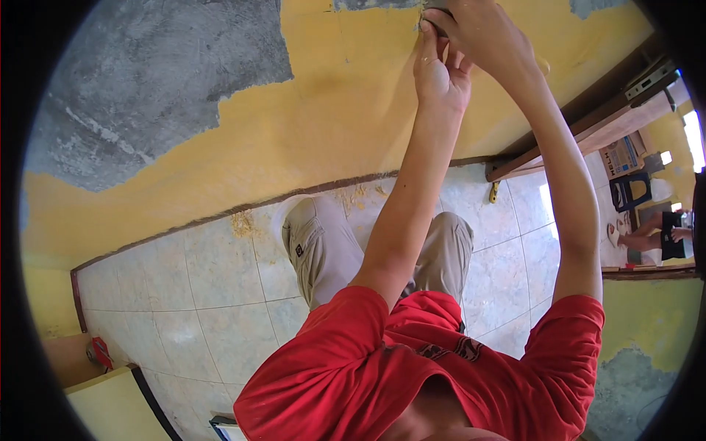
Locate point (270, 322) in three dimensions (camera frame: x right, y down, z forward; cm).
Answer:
(-39.3, 41.0, 80.4)

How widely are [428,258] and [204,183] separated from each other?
2.205 ft

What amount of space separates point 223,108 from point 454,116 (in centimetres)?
33.6

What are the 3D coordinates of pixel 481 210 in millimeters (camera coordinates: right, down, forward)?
(521, -54, 926)

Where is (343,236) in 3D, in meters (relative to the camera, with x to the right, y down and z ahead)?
(-0.049, 0.032, 0.488)

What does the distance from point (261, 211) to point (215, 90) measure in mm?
701

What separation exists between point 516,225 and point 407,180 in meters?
0.933

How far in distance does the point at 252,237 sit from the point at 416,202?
2.512ft

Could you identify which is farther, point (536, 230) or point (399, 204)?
point (536, 230)

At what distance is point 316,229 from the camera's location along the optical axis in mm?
462

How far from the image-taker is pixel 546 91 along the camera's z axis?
0.145 m

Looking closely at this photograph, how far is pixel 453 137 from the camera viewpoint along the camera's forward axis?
250mm

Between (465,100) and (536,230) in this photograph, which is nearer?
(465,100)

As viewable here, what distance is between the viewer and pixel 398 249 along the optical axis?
323 millimetres

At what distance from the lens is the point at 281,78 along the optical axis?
25.6 centimetres

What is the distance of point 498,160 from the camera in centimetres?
93.6

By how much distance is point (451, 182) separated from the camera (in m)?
0.925

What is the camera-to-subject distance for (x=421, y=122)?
0.826ft

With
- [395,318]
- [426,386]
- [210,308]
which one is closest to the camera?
[426,386]

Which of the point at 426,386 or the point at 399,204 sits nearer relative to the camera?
the point at 426,386

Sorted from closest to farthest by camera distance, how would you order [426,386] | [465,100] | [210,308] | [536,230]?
[426,386], [465,100], [210,308], [536,230]

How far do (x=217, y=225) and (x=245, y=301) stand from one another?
35.0cm

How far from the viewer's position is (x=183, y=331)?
76.6 cm
